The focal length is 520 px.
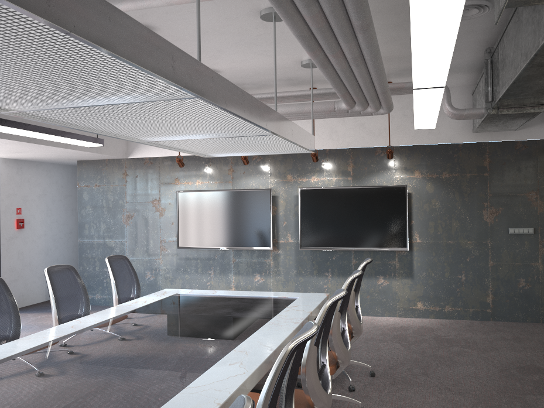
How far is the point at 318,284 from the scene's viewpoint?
8.01 m

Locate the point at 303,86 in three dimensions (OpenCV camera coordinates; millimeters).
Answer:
(435, -1649, 7259)

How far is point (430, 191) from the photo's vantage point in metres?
7.56

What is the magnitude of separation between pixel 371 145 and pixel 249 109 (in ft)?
14.5

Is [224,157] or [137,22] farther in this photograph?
[224,157]

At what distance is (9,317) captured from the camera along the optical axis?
4.16 m

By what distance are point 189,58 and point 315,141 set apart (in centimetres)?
542

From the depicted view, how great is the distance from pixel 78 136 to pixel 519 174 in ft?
19.1

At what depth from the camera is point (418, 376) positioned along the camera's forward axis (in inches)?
200

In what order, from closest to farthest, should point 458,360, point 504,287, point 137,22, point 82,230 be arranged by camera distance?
point 137,22 < point 458,360 < point 504,287 < point 82,230

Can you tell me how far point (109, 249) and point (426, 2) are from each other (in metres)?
7.96

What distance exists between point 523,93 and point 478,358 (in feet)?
9.22

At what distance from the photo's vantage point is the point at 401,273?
767 centimetres

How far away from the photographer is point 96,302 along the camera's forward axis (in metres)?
9.06

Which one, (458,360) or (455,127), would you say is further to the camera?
(455,127)

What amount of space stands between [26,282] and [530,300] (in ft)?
26.7

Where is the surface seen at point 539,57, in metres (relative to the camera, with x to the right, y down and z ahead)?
(1.83, -1.01, 3.55)

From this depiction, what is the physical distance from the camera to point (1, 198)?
860 centimetres

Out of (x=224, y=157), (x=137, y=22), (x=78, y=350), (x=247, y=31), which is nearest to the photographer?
(x=137, y=22)

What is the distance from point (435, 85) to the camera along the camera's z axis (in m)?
3.38

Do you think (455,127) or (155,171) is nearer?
(455,127)

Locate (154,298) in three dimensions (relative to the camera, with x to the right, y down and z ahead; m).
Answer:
(-1.20, 0.97, 5.34)

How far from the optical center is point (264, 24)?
187 inches
